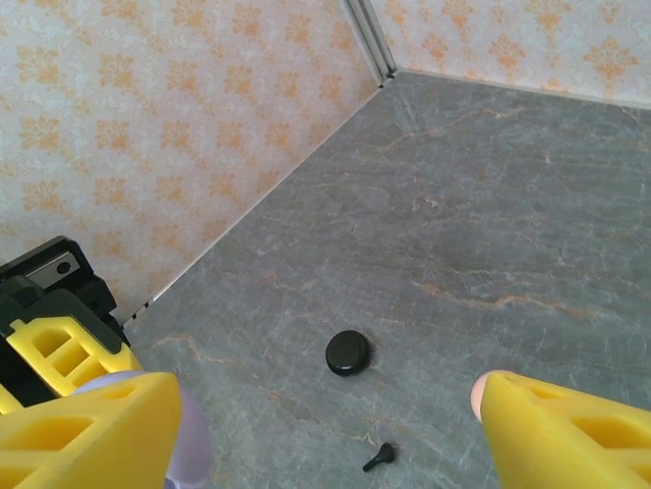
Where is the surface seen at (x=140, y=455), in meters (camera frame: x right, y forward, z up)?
(-0.037, 0.076, -0.042)

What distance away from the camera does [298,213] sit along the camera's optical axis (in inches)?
25.04

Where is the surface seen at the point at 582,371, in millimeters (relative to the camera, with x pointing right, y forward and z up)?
(203, 317, -105)

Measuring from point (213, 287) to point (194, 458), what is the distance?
1.755 feet

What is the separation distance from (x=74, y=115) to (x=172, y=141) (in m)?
0.14

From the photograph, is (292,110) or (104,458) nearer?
(104,458)

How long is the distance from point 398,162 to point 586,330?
342 millimetres

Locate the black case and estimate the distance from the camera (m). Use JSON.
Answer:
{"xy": [349, 354], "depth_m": 0.410}

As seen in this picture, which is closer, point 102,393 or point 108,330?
point 102,393

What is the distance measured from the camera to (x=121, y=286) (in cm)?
73.3

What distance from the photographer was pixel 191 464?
0.11m

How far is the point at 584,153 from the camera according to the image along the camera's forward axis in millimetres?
441

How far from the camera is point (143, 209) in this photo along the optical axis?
698 mm

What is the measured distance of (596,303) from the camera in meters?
0.34

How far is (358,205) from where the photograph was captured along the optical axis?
0.57 m

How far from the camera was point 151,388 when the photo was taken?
0.08 metres

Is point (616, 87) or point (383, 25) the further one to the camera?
point (383, 25)

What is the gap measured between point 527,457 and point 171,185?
722 mm
